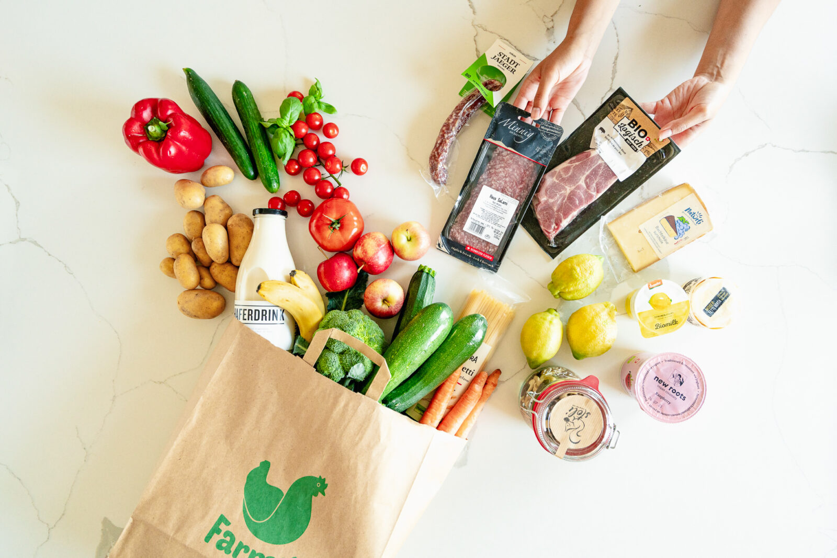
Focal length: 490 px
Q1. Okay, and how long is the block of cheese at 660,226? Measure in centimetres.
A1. 14.1 cm

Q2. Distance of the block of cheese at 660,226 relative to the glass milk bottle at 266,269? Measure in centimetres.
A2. 57.7 cm

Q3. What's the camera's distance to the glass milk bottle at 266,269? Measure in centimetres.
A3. 67.7 cm

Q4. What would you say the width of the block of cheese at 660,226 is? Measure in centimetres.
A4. 8.6 cm

